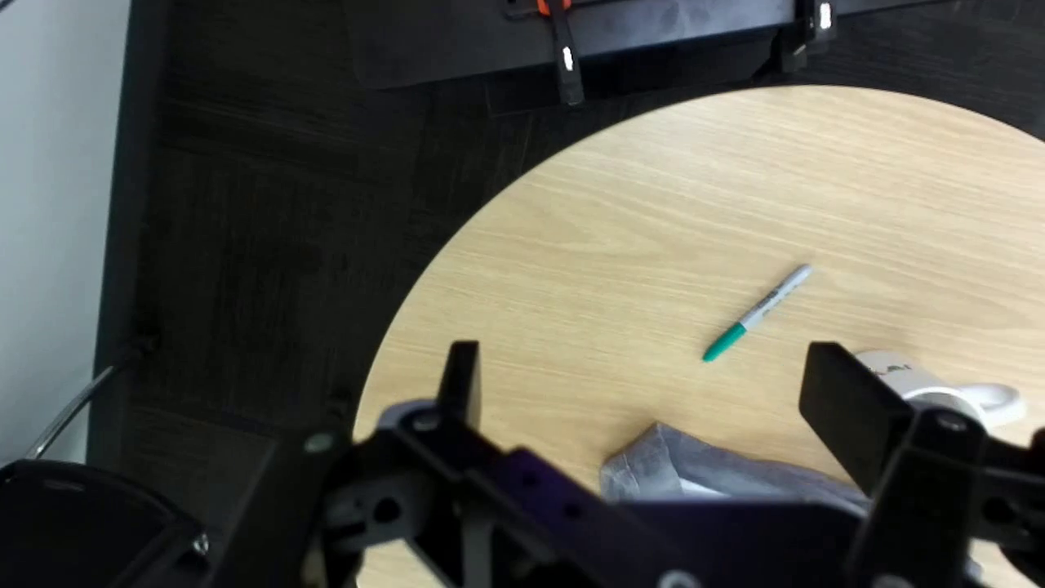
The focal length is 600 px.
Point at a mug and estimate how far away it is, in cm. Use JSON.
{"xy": [989, 403], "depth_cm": 52.6}
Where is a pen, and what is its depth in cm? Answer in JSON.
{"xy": [800, 274], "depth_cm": 58.0}
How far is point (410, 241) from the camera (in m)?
1.385
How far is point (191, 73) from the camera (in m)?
1.373
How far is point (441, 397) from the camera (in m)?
0.128
